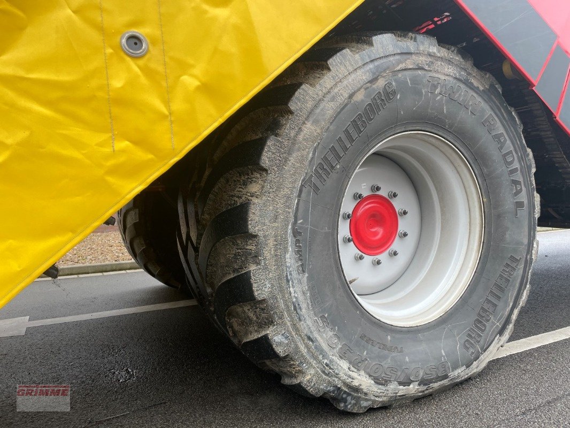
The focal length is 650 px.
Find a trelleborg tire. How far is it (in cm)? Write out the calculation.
Position in the image: (307, 221)
Edges: (301, 390), (435, 41)
Apparent span = sqrt((435 - 301)^2 + (390 - 41)^2) = 374 px
Physical span: about 145.6 cm
Depth = focal length * physical span / apparent span = 650 * 145.6 / 374 = 253.0 cm
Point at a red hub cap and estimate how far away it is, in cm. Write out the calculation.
Position in the image: (374, 224)
Edges: (370, 255), (377, 195)
Apparent span = sqrt((377 - 370)^2 + (255 - 195)^2) = 60 px
Physical span: about 27.0 cm
Depth = focal length * physical span / apparent span = 650 * 27.0 / 60 = 292.5 cm
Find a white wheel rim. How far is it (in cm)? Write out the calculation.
Position in the image: (424, 225)
Edges: (402, 326), (424, 133)
Apparent span = sqrt((424 - 402)^2 + (326 - 133)^2) = 194 px
Physical span: about 87.2 cm
Depth = focal length * physical span / apparent span = 650 * 87.2 / 194 = 292.2 cm
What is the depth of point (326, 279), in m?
2.46
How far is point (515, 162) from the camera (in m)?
2.87
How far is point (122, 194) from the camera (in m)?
1.99
